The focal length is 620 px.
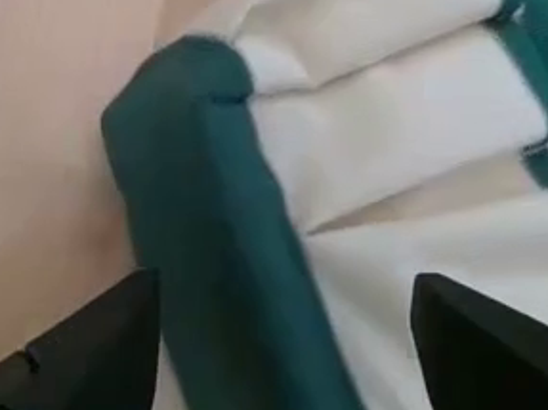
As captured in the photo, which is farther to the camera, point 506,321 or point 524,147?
point 524,147

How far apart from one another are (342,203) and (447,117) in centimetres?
3.5

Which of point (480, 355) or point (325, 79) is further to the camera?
point (325, 79)

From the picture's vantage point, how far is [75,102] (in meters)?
0.189

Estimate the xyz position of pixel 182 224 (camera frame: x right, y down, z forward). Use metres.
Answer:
(-0.023, 0.005, 0.156)

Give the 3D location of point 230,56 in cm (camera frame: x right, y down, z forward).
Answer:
(-1.0, -3.4, 14.0)

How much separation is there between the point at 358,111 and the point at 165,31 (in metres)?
0.083

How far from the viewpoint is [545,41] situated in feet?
0.573

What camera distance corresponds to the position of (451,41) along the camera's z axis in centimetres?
16.0

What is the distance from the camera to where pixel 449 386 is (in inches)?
3.66

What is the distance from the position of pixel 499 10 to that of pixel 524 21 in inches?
0.43

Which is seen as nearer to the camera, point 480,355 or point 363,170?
point 480,355

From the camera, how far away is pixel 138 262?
0.613 feet

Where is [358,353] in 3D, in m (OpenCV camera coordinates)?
(0.019, 0.034, 0.142)

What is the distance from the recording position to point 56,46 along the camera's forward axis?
0.188 meters

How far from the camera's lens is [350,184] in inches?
5.66

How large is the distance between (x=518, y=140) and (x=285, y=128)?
6.0 centimetres

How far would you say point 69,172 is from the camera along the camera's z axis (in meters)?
0.187

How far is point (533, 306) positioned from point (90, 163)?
0.428 feet

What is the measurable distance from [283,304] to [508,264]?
57mm

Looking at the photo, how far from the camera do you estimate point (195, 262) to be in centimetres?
15.5
